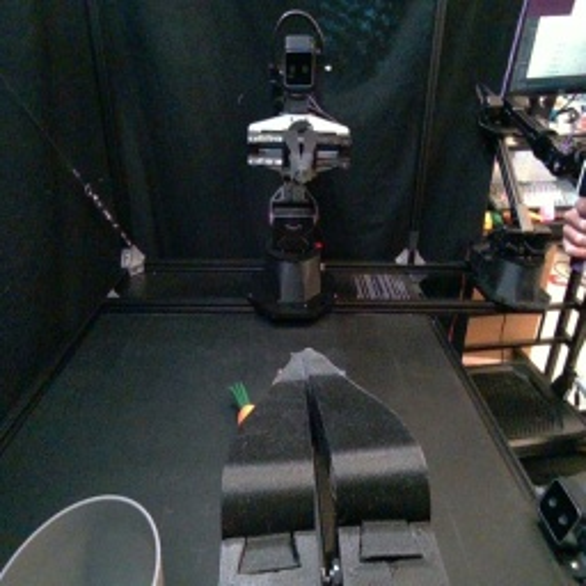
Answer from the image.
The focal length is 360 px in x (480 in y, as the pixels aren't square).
(1) How far does the spot at (312, 342) lie from the point of view of this shot, in mm?
Solution: 761mm
